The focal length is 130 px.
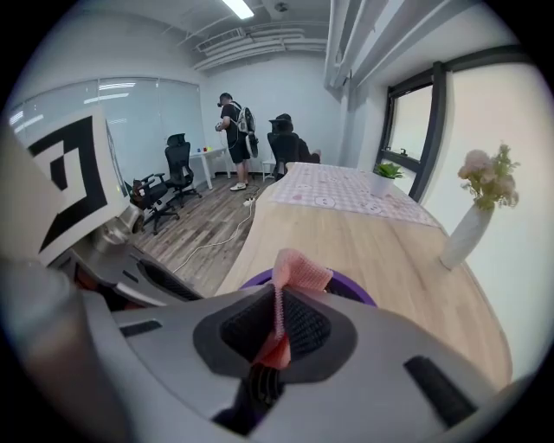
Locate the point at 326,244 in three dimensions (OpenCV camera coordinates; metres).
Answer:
(0.106, 0.052, 0.289)

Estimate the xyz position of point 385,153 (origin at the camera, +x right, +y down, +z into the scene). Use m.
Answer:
(1.362, -0.889, 1.306)

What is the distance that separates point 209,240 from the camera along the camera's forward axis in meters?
1.365

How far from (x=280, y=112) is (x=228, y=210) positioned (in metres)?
2.264

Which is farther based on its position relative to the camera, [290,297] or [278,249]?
[278,249]

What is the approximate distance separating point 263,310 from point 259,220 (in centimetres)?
30.0

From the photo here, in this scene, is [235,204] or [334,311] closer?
[334,311]

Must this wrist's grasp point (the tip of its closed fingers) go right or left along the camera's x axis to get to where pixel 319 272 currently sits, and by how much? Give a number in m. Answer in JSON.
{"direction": "right", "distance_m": 0.042}

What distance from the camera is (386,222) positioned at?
353 mm

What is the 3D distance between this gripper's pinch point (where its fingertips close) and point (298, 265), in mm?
27

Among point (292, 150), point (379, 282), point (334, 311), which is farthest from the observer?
point (292, 150)

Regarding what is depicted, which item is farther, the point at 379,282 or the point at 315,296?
the point at 379,282

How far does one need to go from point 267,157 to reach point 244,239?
7.440ft

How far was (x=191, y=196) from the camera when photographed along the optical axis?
2336mm

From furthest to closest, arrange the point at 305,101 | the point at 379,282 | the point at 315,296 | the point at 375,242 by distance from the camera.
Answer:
the point at 305,101 → the point at 375,242 → the point at 379,282 → the point at 315,296

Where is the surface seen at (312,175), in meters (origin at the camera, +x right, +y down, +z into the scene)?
(0.193, -0.280, 0.743)

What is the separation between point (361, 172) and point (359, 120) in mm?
1450

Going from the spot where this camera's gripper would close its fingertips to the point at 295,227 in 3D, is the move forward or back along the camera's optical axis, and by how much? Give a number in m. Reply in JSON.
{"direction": "forward", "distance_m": 0.236}

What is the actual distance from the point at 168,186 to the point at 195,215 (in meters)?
0.746

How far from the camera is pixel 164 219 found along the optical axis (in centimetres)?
170.0

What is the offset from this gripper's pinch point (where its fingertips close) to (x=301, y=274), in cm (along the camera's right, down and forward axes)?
(2.5, -0.7, 0.2)

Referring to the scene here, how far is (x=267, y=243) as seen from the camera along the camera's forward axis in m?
0.295

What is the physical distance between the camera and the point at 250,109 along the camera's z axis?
7.554 feet

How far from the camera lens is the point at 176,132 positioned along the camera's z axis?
189.8cm

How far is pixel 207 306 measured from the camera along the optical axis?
0.199ft

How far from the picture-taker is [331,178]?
27.43 inches
